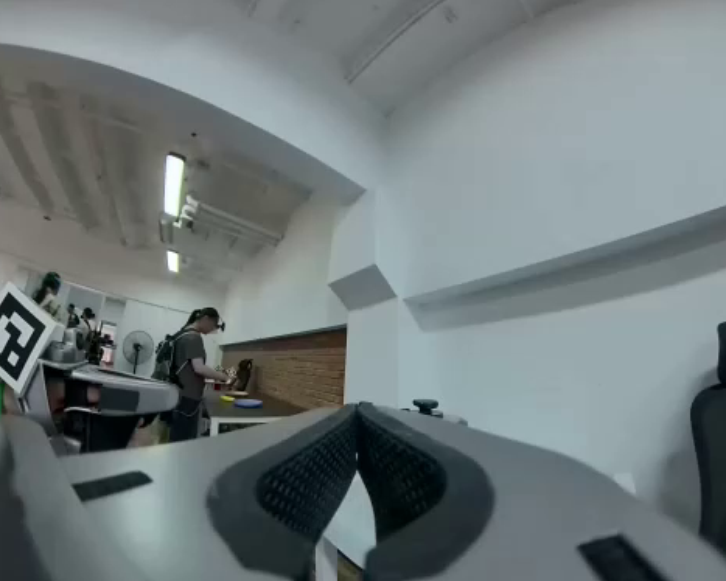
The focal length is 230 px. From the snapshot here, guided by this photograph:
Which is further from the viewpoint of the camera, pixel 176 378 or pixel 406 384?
pixel 176 378

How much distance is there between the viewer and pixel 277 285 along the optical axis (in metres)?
2.581

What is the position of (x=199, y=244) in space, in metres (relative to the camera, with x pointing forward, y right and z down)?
(3.088, -2.467, -0.695)

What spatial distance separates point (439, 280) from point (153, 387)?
98.1cm

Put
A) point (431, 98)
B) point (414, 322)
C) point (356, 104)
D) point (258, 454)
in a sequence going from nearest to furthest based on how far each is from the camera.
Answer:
point (258, 454)
point (414, 322)
point (431, 98)
point (356, 104)

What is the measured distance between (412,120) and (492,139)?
0.728 metres

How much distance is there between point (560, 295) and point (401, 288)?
68.6 cm

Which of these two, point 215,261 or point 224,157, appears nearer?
point 224,157

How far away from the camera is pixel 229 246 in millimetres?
3506

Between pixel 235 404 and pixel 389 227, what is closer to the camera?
pixel 389 227

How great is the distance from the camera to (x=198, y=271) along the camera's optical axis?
4.297 meters

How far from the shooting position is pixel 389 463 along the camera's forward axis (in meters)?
0.082

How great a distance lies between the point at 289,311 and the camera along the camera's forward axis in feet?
7.051

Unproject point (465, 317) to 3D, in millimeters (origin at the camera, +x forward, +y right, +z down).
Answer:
(1021, 471, 125)

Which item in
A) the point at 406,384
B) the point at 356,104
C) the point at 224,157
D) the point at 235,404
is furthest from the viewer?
the point at 224,157

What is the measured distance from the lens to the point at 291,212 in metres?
2.891

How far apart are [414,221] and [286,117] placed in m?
0.857

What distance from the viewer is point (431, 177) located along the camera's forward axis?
3.776 feet

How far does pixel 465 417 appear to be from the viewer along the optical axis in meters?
0.893

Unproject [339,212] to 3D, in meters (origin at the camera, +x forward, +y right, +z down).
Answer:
(1.470, -0.151, -0.510)

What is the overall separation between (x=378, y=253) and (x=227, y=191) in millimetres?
2440

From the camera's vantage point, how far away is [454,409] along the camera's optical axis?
93.8 centimetres

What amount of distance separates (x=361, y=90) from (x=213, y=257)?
365.8cm
